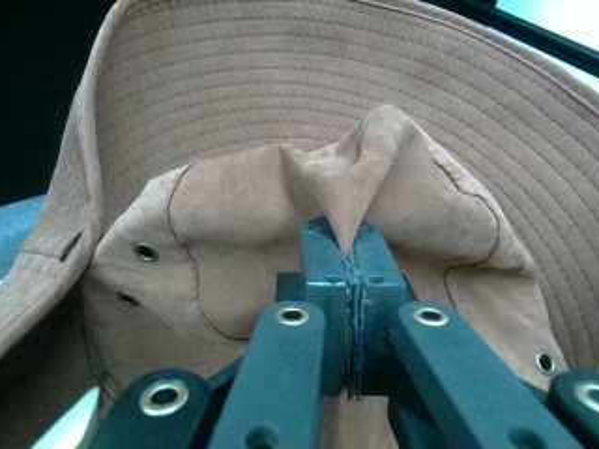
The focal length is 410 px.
[request] Camera distance of the point at [560, 23]? (Unit: cm)
[reply] 97.0
[request] how far away is the point at [571, 23] from the camera in this shot
(Unit: cm)
[reply] 95.8
[request] What is the depth value of the point at [30, 128]? (Unit: cm)
[reply] 109.6
[request] between the point at [562, 28] and the point at [32, 169] which is further from camera
[reply] point at [32, 169]
